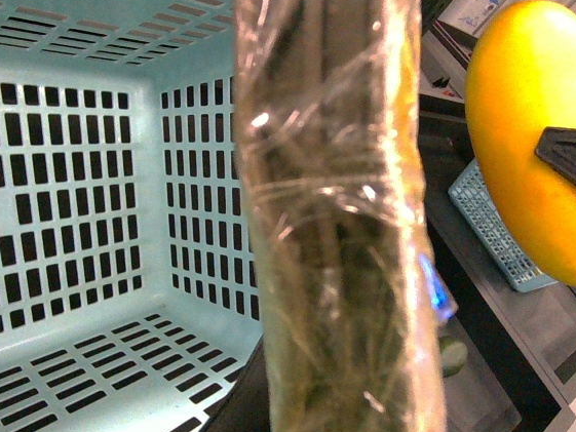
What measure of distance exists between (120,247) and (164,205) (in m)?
0.056

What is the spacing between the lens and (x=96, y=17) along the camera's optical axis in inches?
8.26

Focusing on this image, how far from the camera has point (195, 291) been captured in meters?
0.333

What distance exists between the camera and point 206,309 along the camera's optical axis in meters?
0.325

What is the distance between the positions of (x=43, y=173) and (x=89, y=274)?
8.9 cm

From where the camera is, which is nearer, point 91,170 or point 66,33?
point 66,33

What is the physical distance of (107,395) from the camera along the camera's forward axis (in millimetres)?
247

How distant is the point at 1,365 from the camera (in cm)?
27.1

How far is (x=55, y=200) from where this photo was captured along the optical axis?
291mm

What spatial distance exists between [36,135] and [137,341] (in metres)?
0.163

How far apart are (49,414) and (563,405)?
75.6 cm

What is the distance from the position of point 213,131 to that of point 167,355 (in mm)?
161

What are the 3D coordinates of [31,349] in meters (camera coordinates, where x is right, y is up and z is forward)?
(-0.183, -0.095, 0.283)

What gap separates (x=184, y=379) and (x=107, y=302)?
0.357 feet

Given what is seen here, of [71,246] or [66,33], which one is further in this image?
[71,246]

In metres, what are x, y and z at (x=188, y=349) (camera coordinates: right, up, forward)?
(-0.073, -0.097, 0.294)

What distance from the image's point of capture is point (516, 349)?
71.3cm

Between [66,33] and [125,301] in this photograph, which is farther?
[125,301]

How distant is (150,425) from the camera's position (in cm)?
22.7

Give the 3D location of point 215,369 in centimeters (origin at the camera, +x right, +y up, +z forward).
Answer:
(-4.9, -10.4, 27.4)

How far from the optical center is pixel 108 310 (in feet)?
1.073
